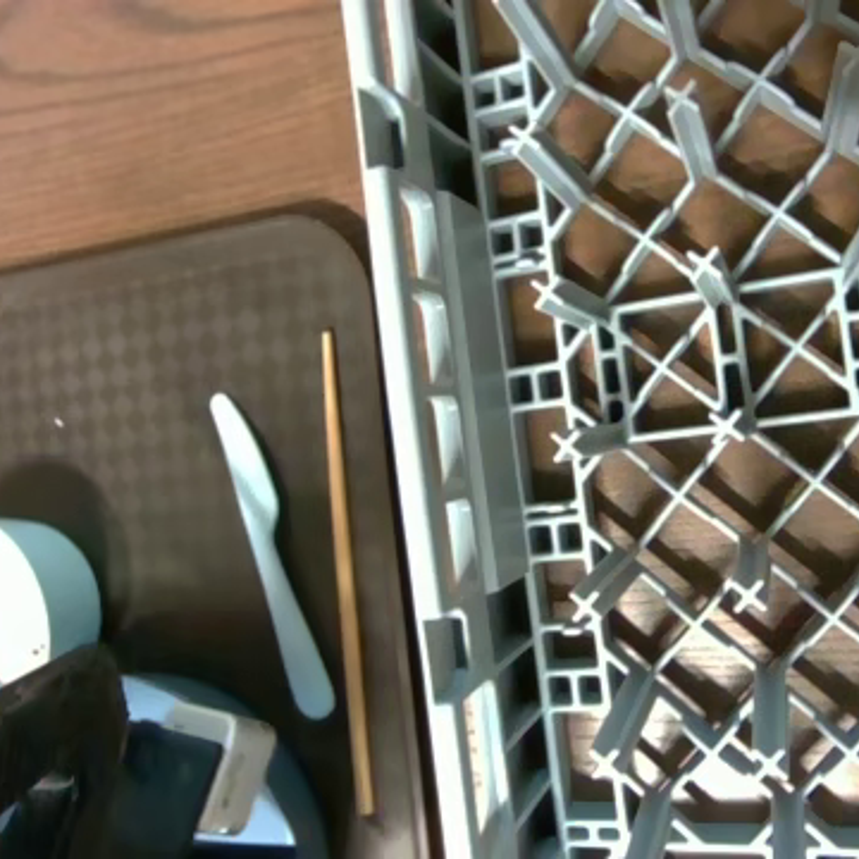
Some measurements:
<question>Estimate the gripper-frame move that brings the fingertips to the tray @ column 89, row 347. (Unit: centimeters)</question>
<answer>24.9 left, 6.8 down, 33.7 forward</answer>
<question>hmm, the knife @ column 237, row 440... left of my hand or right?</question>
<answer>left</answer>
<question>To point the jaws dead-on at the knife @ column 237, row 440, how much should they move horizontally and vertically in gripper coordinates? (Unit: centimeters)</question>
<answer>15.2 left, 10.1 down</answer>
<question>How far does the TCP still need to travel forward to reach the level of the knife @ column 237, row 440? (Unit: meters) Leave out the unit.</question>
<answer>0.286</answer>
